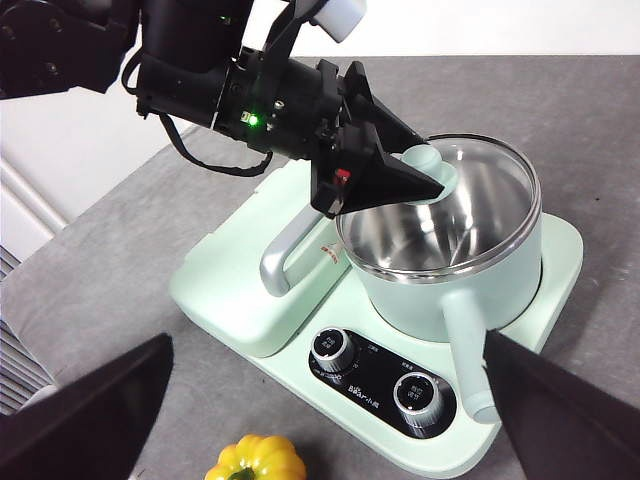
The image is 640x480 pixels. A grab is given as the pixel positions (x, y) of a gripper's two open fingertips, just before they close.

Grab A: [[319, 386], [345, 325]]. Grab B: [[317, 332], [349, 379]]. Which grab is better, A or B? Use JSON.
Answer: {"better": "B", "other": "blocked"}

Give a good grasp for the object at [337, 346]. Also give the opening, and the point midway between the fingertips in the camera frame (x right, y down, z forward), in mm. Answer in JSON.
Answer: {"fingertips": [[313, 327], [359, 382]], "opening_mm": 75, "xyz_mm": [6, 98, 386]}

